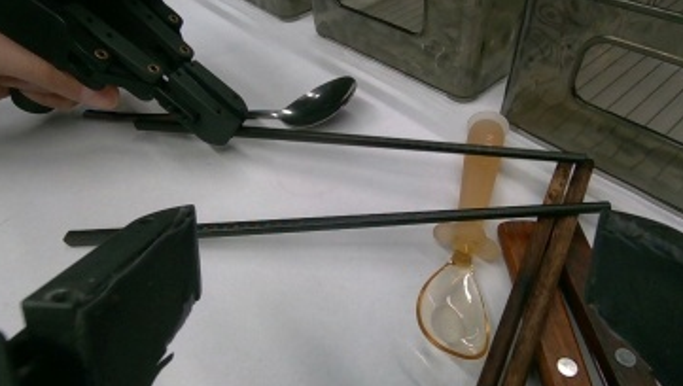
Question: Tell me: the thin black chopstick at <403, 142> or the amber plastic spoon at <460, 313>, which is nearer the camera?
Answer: the amber plastic spoon

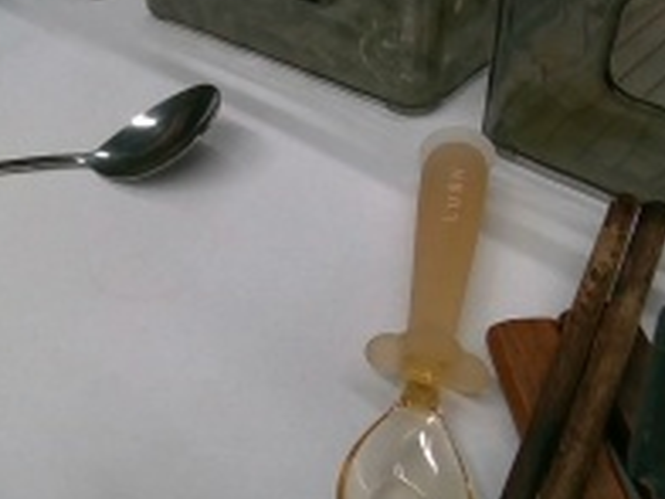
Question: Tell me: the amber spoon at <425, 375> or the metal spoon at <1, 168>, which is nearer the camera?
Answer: the amber spoon

